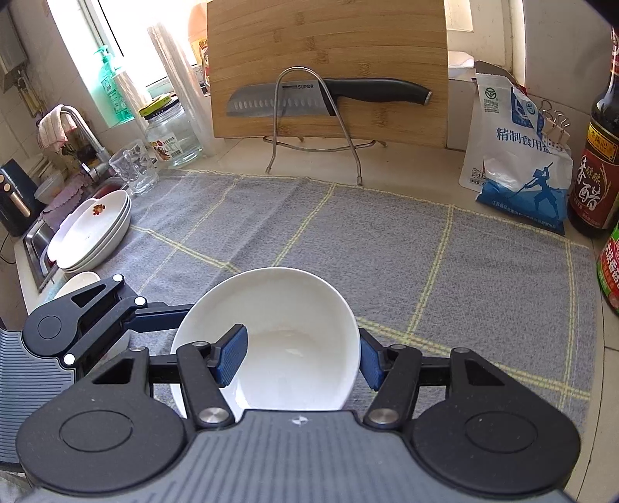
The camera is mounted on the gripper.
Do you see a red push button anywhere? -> No
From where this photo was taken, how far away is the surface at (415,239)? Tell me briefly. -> From the lens, the surface at (415,239) is about 0.262 meters away.
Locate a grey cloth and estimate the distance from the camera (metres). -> (387,247), 0.264 meters
